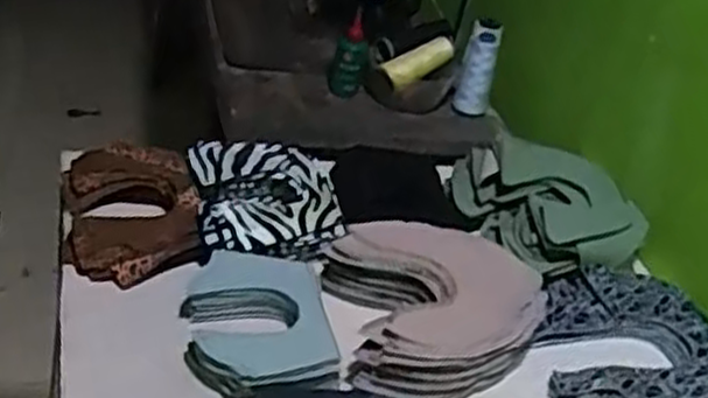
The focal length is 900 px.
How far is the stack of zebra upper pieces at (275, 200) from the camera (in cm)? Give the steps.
Opposite edges: (198, 214), (342, 214)
Actual span ≈ 14.8 cm
Span in the image = 342 - 198 = 144 px
Depth = focal length × actual span / span in the image = 900 × 14.8 / 144 = 92.5 cm
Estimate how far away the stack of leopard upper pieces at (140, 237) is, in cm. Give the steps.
Opposite edges: (126, 144), (126, 289)
Actual span ≈ 14.4 cm
Span in the image = 289 - 144 = 145 px
Depth = focal length × actual span / span in the image = 900 × 14.4 / 145 = 89.4 cm
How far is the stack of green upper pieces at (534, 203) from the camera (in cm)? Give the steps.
Opposite edges: (465, 156), (631, 264)
Actual span ≈ 21.1 cm
Span in the image = √((631 - 465)² + (264 - 156)²) = 198 px
Depth = focal length × actual span / span in the image = 900 × 21.1 / 198 = 95.9 cm
